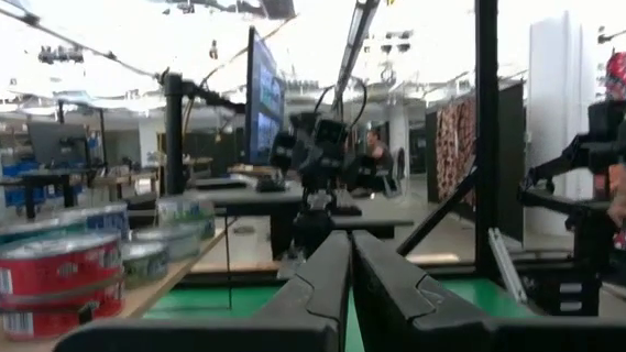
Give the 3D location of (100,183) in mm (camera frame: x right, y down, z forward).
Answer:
(-2674, 91, 4496)

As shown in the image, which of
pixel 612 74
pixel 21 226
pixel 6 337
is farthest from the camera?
pixel 612 74

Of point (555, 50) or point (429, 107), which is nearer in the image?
point (555, 50)

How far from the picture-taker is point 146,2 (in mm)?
4001

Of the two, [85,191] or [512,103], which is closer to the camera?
[512,103]

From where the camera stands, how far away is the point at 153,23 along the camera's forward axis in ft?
14.109

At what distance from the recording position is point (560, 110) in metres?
3.505

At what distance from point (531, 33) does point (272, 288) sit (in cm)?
419.9

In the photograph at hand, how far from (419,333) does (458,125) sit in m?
4.786

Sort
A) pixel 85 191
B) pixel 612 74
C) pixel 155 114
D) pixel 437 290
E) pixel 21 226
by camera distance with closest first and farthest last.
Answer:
1. pixel 437 290
2. pixel 21 226
3. pixel 612 74
4. pixel 85 191
5. pixel 155 114

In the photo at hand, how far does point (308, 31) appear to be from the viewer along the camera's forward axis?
15.641 feet

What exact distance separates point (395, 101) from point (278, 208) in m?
4.111

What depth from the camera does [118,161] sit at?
16.038 feet

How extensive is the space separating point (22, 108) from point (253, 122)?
5.240 m

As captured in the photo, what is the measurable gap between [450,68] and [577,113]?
5.604ft

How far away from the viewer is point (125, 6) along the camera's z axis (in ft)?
13.092

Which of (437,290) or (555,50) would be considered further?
(555,50)

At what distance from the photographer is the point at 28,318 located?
0.254m

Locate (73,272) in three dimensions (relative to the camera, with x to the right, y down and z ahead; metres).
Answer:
(-0.178, 0.072, 0.264)

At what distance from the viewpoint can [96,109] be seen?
15.664ft

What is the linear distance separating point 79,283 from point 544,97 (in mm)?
4287

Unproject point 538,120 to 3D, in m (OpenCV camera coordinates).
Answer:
(2.335, -0.575, 3.644)

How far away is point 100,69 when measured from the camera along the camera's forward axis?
15.525 ft
